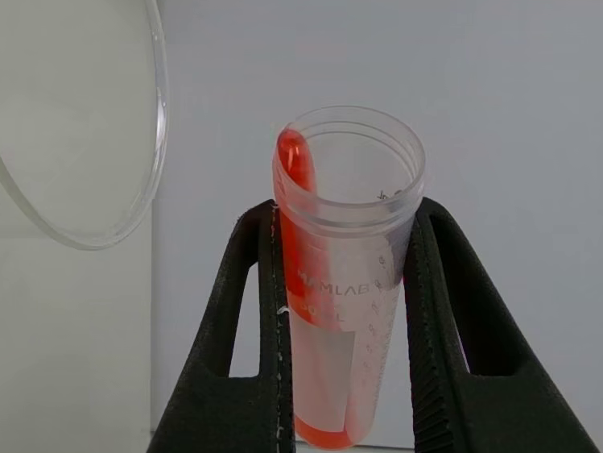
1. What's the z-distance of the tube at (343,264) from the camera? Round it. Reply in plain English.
It's 0.09 meters away.
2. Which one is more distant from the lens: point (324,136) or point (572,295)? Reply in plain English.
That would be point (572,295).
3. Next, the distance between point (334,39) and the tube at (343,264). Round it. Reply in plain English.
0.32 meters or so.
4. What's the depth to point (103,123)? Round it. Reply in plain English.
It's roughly 0.32 meters from the lens.
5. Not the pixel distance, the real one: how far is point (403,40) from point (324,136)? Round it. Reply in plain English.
They're about 0.30 meters apart.
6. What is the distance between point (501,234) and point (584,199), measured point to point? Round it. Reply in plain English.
It comes to 0.06 meters.
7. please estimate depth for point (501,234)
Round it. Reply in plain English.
Estimated at 0.35 meters.
